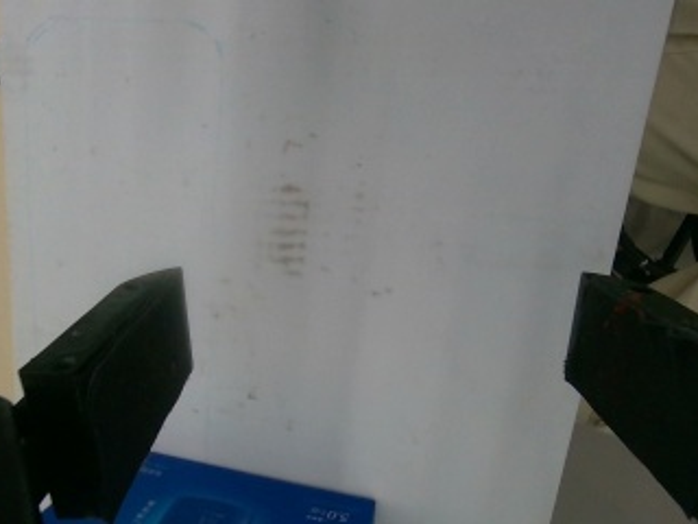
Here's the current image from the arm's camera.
<question>Would you say the point at <153, 29> sits under 700 mm away from the camera? Reply YES or NO.</question>
<answer>YES.</answer>
<question>Would you say the point at <511, 20> sits under 600 mm away from the camera? Reply YES or NO.</question>
<answer>YES.</answer>
<question>Would you say the point at <387, 121> sits under 900 mm away from the camera? Reply YES or NO.</question>
<answer>YES.</answer>
<question>Would you say the point at <3, 199> sits under 200 mm away from the camera? Reply YES or NO.</question>
<answer>NO.</answer>
<question>Would you say the point at <579, 212> sits under 200 mm away from the camera? Reply YES or NO.</question>
<answer>NO.</answer>
<question>Would you say the point at <166, 459> sits under 220 mm away from the camera? Reply YES or NO.</question>
<answer>NO.</answer>
<question>What depth would a depth sensor at the camera report for the point at <16, 324>? Reply in plain English.</question>
<answer>The point at <16, 324> sits about 417 mm away.</answer>
